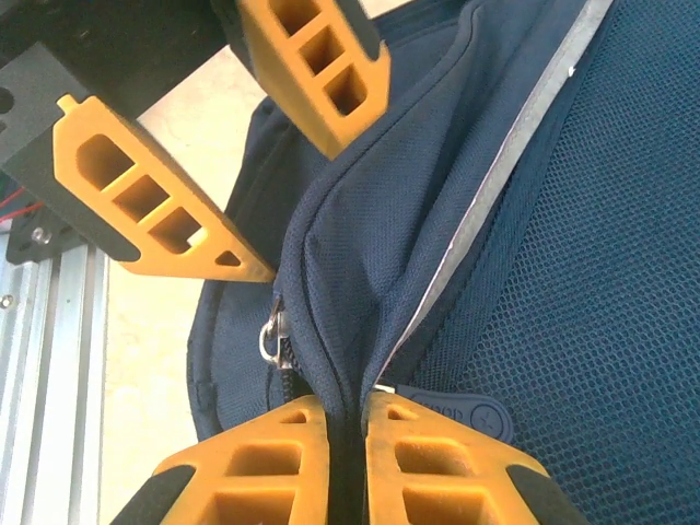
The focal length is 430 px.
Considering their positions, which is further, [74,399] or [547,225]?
[74,399]

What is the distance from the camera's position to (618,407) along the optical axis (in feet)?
0.39

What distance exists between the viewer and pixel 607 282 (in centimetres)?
13.4

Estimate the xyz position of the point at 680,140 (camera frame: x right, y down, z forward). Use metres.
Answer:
(0.116, -0.041, 0.148)

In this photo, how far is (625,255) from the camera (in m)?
0.14

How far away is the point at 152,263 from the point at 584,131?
15.2cm

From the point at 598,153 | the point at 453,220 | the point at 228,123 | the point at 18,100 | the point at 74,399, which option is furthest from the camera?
the point at 228,123

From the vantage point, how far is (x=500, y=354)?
0.13 meters

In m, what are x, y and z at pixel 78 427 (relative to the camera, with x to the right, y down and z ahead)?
(-0.153, 0.095, 0.242)

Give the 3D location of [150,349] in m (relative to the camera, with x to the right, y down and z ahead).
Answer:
(-0.116, 0.053, 0.252)

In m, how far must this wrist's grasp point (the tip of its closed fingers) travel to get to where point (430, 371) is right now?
0.04

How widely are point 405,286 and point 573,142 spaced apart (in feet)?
0.31

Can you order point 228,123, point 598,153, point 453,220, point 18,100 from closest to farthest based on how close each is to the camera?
1. point 18,100
2. point 453,220
3. point 598,153
4. point 228,123

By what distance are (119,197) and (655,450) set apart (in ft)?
0.50

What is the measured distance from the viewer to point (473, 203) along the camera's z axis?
12.3 cm

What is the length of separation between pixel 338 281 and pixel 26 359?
27.3cm

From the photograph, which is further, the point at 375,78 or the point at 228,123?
the point at 228,123

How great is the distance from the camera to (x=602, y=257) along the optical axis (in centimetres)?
13.7

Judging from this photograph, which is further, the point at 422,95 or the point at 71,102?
the point at 422,95

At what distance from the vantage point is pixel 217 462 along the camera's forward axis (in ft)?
0.21

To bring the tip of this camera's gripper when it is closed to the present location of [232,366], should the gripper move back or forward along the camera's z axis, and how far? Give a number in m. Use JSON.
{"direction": "forward", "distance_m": 0.034}

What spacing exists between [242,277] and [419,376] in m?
0.06

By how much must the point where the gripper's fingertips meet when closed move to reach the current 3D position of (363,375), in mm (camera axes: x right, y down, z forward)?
(3, -8, 1)

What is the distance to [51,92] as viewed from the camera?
0.310ft

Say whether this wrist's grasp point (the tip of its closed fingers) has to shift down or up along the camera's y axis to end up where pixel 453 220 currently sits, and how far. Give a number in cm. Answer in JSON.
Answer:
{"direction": "up", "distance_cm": 4.5}

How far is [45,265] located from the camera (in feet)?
1.01

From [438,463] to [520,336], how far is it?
0.232ft
